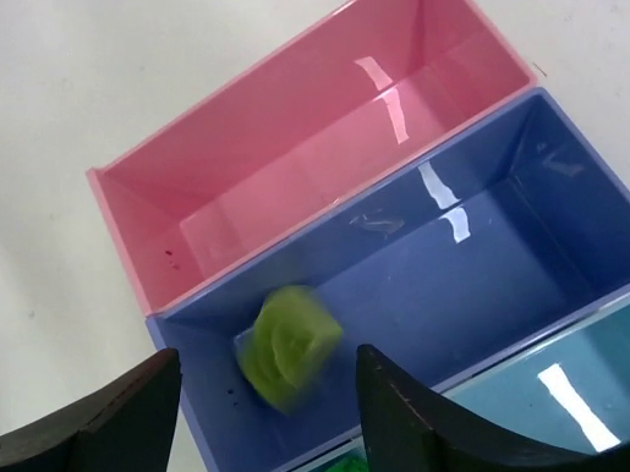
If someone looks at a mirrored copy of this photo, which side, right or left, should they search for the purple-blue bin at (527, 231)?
left

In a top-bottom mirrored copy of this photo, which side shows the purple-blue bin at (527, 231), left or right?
right

